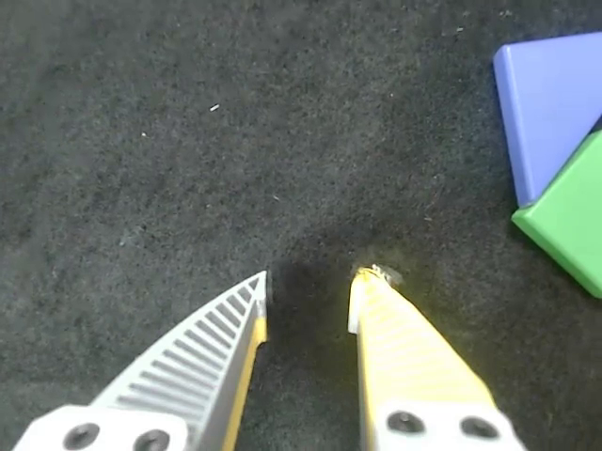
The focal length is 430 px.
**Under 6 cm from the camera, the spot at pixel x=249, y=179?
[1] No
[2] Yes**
1

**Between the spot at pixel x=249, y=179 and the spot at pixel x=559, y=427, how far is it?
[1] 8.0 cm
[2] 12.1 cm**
2

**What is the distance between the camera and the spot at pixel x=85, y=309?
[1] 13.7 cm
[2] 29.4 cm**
1

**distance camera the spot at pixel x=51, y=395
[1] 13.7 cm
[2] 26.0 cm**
1

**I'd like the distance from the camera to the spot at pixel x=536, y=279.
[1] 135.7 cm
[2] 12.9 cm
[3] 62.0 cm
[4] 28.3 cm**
2

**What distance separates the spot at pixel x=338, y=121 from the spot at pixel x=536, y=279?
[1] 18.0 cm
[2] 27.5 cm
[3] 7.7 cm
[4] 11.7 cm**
3

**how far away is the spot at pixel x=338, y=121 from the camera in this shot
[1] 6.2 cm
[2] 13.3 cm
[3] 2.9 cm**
2

